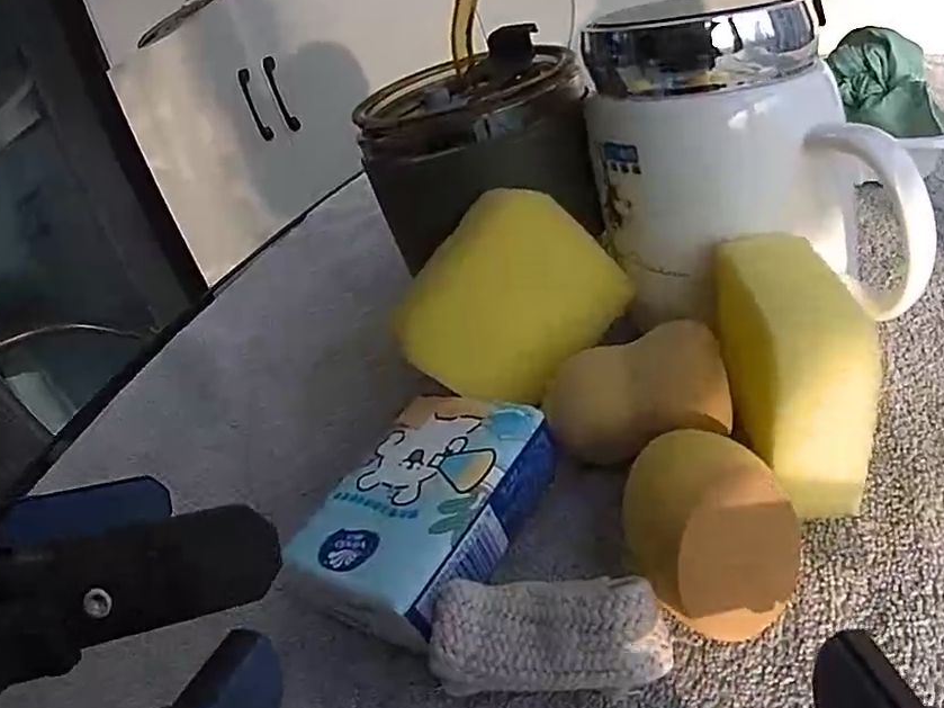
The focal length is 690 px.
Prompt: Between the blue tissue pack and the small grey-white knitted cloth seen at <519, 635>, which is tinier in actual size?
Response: small grey-white knitted cloth

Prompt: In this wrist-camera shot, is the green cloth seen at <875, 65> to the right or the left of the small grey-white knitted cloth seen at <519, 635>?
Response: right

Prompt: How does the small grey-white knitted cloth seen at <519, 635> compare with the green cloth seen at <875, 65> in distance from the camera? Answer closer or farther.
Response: closer

